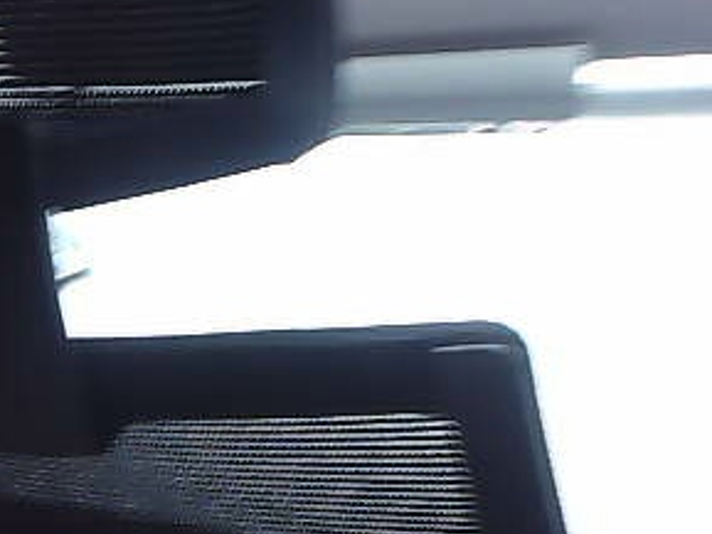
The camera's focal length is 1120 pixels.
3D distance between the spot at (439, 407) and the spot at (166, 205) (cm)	74.6
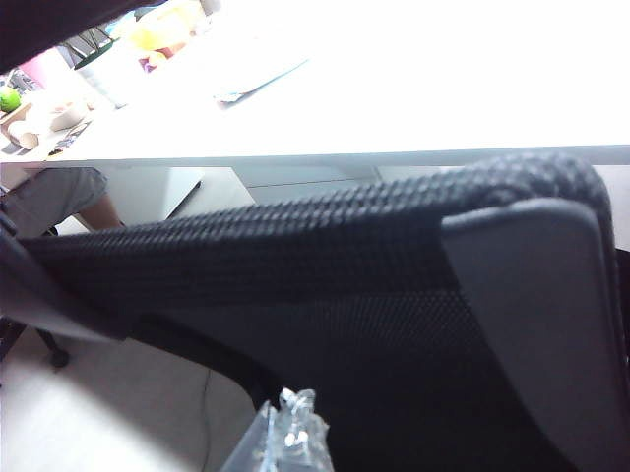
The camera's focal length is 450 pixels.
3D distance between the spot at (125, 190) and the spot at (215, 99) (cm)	183.2
